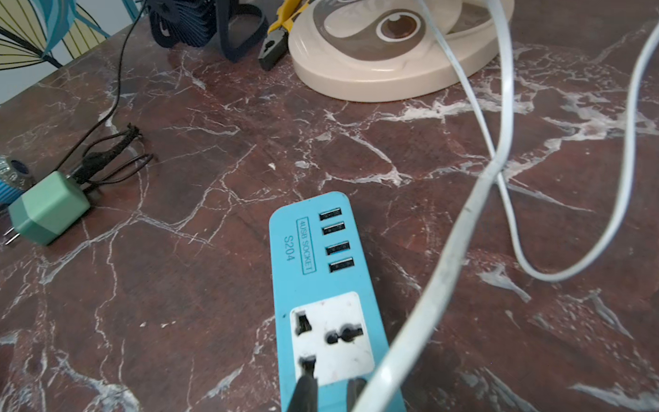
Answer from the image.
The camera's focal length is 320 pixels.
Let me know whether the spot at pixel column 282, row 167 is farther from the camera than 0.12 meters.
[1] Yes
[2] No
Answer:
[1] Yes
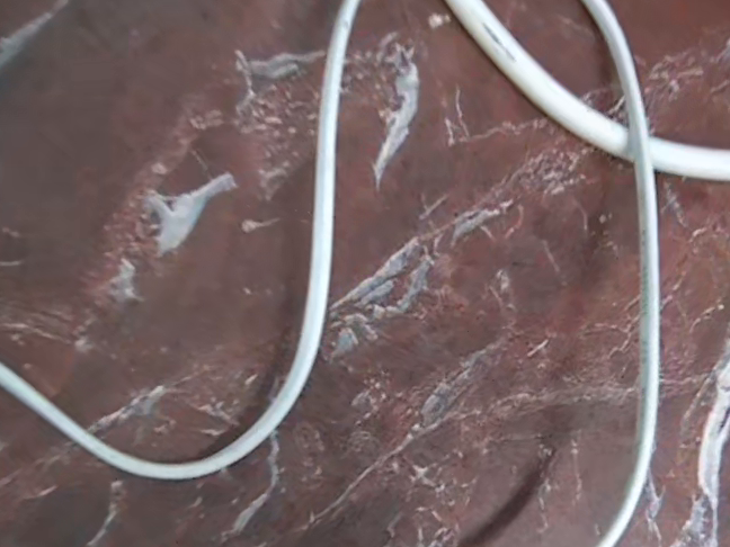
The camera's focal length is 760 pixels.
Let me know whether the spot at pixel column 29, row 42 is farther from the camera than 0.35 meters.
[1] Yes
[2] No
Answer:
[2] No
